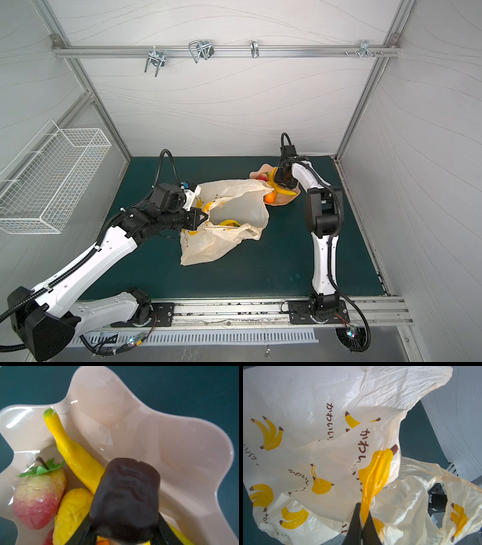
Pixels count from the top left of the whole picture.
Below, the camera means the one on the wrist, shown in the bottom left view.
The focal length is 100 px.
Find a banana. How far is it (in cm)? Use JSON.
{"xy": [71, 452], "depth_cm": 10.8}
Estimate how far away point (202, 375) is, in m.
0.114
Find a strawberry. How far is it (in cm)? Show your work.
Position in the image: (37, 497)
Edges: (16, 487), (59, 503)
Span in the image = sqrt((59 - 16)**2 + (503 - 487)**2) = 46 px
Physical span ~ 4.8 cm
Distance = focal length * physical span / span in the image = 100 * 4.8 / 46 = 10.4 cm
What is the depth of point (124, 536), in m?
0.062
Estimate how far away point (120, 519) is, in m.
0.064
